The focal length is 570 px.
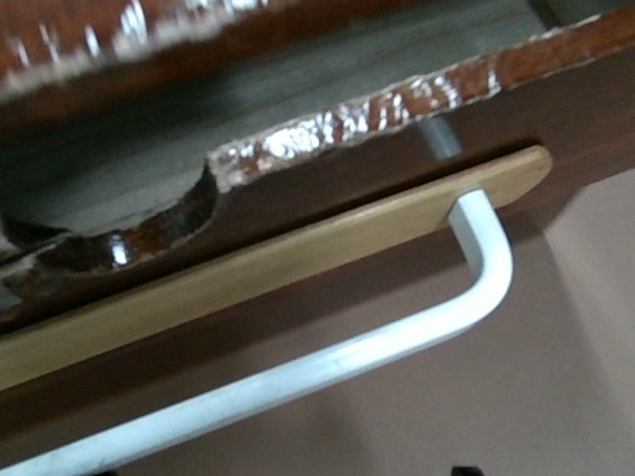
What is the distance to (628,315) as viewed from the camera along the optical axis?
0.933ft

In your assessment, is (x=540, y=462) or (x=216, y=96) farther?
(x=540, y=462)

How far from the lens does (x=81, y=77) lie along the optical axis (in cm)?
9.5

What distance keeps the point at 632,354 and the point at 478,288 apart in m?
0.181

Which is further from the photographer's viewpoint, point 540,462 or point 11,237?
point 540,462

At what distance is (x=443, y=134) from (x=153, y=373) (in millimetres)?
205

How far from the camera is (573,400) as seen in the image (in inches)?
10.56

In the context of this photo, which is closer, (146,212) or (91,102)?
(91,102)

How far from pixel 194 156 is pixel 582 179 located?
0.131 metres

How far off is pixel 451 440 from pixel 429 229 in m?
0.137

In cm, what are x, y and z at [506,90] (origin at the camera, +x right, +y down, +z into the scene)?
(3.9, -3.0, 11.9)

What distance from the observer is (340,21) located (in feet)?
0.352

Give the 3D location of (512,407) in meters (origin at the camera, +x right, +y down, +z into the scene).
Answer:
(0.094, 0.082, 0.268)

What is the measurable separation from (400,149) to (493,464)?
192 millimetres

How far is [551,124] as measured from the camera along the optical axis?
0.143m

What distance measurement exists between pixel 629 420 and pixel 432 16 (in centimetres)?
21.5

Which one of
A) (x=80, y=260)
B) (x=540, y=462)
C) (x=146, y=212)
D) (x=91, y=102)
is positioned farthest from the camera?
(x=540, y=462)

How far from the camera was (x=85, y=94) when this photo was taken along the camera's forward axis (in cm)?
9.8

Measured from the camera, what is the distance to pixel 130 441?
13.1 centimetres

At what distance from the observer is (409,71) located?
15.8cm

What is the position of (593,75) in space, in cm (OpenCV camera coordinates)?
(6.1, -3.6, 12.8)

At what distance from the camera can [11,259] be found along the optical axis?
111 millimetres

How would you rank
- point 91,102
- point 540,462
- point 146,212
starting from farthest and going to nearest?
point 540,462 → point 146,212 → point 91,102
